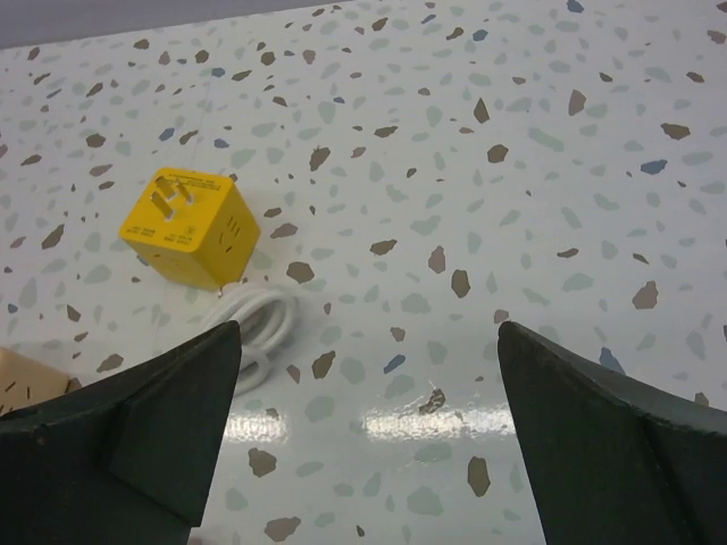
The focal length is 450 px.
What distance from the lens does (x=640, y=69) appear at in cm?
35.8

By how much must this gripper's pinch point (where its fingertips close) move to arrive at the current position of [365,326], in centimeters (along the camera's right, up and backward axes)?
(-0.3, -1.3, -14.8)

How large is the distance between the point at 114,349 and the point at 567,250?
32.3 cm

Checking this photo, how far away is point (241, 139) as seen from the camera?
1.258 ft

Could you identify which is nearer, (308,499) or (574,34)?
(308,499)

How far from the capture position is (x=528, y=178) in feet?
1.077

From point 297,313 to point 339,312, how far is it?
0.097 ft

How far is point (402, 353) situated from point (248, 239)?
0.454 feet

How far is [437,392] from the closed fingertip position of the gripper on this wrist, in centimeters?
14.0

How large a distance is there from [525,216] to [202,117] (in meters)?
0.293

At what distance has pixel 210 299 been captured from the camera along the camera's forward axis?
0.322 metres

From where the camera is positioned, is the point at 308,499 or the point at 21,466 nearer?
the point at 21,466

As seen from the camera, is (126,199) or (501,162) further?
(126,199)

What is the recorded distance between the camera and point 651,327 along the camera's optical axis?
272 mm

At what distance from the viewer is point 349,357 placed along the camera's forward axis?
11.41 inches

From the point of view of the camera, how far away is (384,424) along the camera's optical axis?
0.269 metres

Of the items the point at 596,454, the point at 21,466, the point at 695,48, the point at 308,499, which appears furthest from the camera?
the point at 695,48

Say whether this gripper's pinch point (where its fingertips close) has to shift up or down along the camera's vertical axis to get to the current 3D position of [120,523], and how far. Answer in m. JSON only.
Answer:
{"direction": "down", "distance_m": 0.027}

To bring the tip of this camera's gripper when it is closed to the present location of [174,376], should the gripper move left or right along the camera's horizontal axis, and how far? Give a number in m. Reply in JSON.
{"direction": "left", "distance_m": 0.043}

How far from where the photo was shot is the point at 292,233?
336 mm

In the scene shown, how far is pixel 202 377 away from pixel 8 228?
1.239ft

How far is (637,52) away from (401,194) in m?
0.235

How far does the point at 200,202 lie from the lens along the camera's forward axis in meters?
0.284

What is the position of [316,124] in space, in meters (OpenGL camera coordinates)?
(-0.048, 0.132, -0.379)

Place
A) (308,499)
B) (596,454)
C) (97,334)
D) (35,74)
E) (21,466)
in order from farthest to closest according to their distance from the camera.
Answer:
(35,74) > (97,334) > (308,499) > (596,454) > (21,466)

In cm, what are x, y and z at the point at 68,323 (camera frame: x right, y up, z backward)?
(-22.6, -3.3, -32.9)

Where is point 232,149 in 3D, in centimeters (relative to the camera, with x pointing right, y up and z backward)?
(-11.9, 11.1, -38.0)
